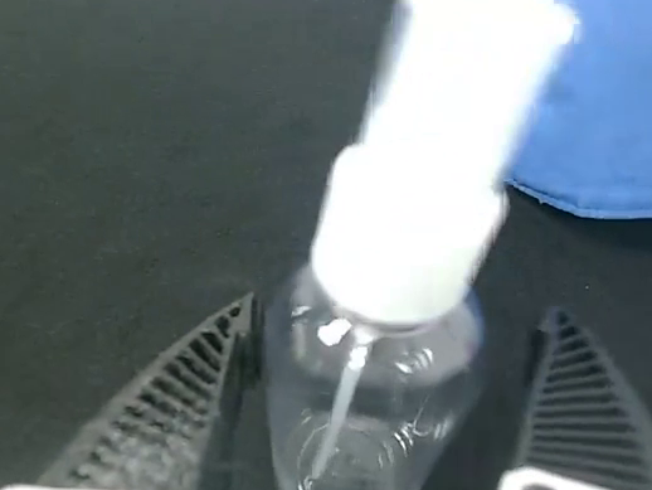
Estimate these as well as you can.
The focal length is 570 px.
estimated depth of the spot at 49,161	24.4 centimeters
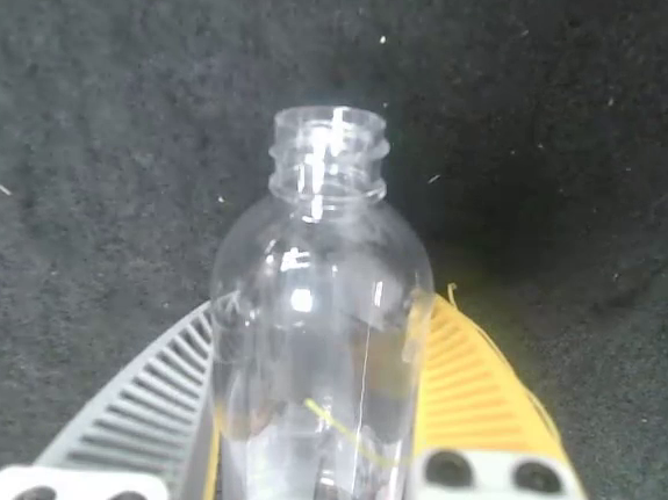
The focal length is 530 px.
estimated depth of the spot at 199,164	11.1 centimeters
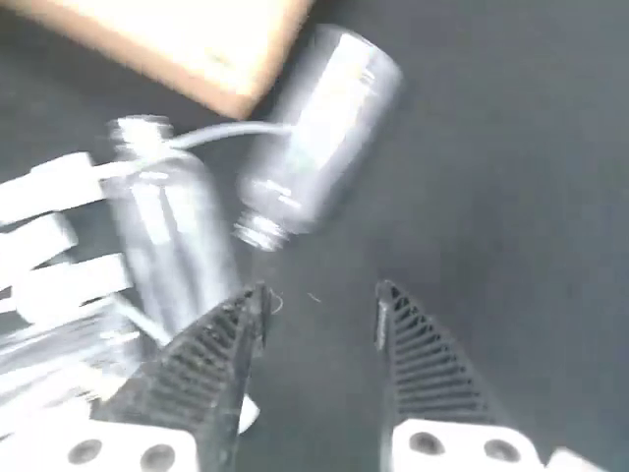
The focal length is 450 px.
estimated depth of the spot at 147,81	21.9 centimeters
